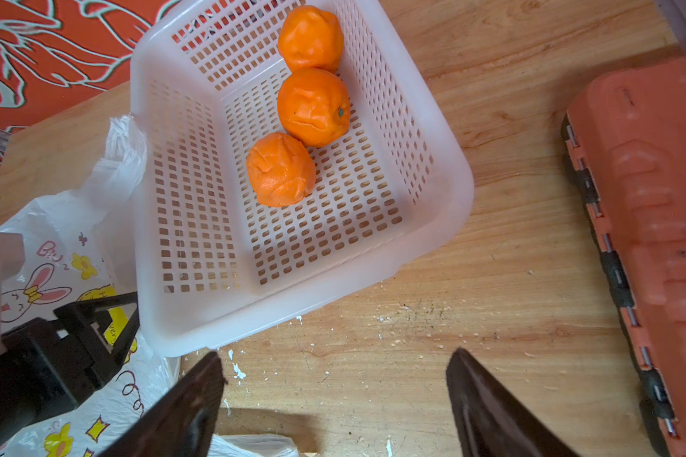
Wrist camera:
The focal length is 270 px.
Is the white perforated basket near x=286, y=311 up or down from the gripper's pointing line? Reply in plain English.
In the gripper's own frame, the vertical direction toward the white perforated basket near x=286, y=311 is down.
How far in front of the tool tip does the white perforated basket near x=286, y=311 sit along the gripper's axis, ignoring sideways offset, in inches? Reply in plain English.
Projected onto the approach axis, the distance from the fingertips to the white perforated basket comes to 2.6 inches.
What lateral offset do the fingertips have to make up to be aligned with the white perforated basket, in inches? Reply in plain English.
The lateral offset of the white perforated basket from the gripper fingertips is 1.4 inches to the left.
